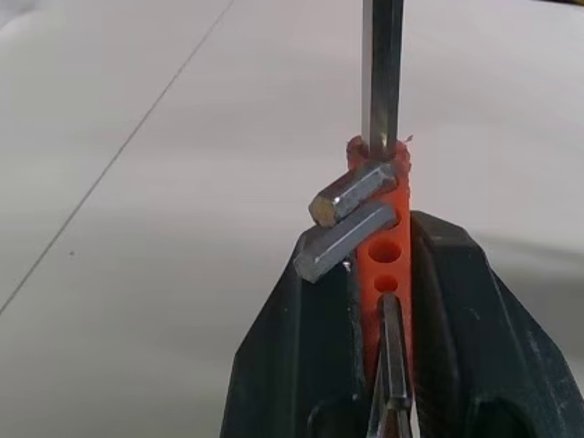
- Depth check: is the point at (x=117, y=114) in front of the loose hex key at (x=383, y=47) from the camera's point of view?
= No
- the point at (x=580, y=427) further from lens than the hex key holder at (x=401, y=235)
= No
- Tell me the distance from the viewpoint to the point at (x=305, y=319). Use m. Number only.
= 0.07
- Camera distance of the point at (x=530, y=351)? Use m. Number only.
= 0.06
